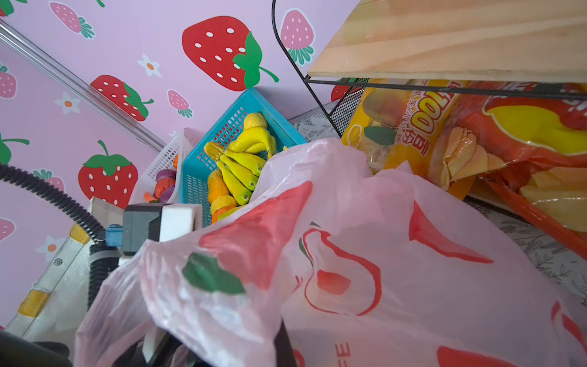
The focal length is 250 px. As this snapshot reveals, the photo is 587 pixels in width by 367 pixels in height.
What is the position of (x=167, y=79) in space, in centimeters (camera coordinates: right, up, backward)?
(-33.7, 25.9, -61.9)

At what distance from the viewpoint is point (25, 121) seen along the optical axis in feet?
1.94

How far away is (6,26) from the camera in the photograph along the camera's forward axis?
0.56 m

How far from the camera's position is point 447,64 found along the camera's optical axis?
184 millimetres

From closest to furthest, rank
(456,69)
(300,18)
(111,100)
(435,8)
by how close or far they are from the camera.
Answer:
(456,69) < (435,8) < (300,18) < (111,100)

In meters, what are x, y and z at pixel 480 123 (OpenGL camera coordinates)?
(0.134, 0.041, -0.195)

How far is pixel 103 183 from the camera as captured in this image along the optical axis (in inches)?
28.34

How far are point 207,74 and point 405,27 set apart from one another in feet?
1.59

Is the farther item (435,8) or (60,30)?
(60,30)

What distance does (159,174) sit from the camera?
763 mm

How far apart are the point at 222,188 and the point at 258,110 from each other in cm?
19.7

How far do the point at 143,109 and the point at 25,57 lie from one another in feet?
1.04

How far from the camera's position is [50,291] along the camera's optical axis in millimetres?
419

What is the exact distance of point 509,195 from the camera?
0.19 m

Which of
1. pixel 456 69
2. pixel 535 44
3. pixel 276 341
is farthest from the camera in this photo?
pixel 456 69

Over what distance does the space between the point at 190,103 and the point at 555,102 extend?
0.70 meters

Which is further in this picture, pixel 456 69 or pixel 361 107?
pixel 361 107

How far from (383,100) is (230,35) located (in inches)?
13.78

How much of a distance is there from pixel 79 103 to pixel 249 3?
640mm

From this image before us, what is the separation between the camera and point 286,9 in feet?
1.41

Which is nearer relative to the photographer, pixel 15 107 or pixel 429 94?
pixel 429 94

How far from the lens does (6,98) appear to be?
22.25 inches

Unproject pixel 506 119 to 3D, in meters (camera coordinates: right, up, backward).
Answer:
(0.141, 0.040, -0.183)
